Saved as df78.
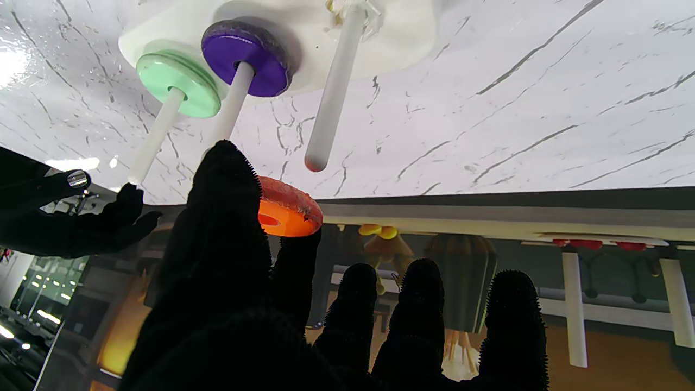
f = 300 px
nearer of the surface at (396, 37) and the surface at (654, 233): the surface at (396, 37)
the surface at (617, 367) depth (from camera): 0.445 m
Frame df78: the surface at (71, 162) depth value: 0.608 m
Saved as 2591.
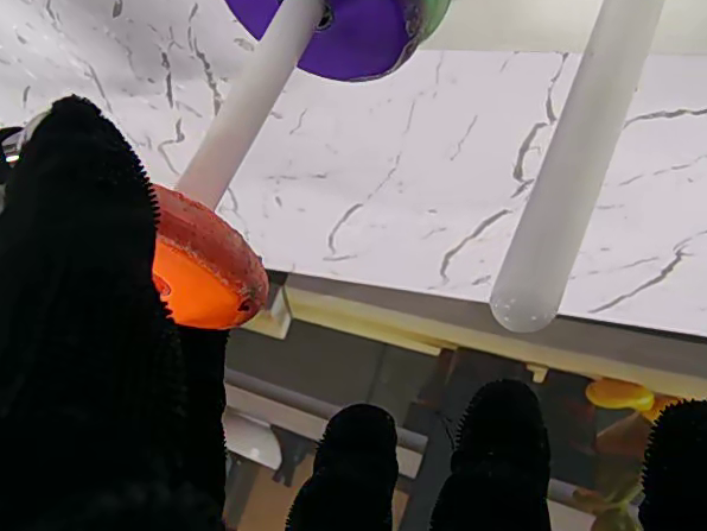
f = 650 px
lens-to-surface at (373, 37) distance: 0.152 m
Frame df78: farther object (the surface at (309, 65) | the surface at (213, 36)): the surface at (309, 65)
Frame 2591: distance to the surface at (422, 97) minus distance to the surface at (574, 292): -0.111 m
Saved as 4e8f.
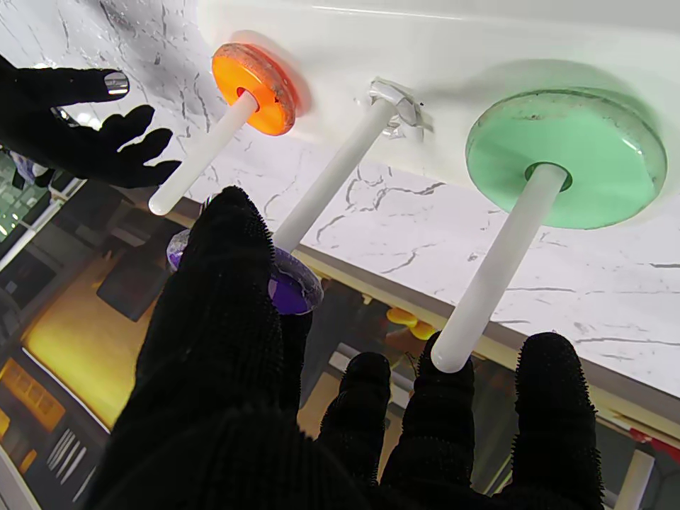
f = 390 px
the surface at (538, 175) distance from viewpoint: 0.130 m
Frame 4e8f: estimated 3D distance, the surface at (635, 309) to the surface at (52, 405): 1.111 m
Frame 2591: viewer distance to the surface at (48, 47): 0.370 m
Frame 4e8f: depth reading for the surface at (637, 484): 0.484 m
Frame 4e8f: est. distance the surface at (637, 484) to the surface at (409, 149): 0.572 m
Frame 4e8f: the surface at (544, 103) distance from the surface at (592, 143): 0.018 m
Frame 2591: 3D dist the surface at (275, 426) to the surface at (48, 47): 0.551 m
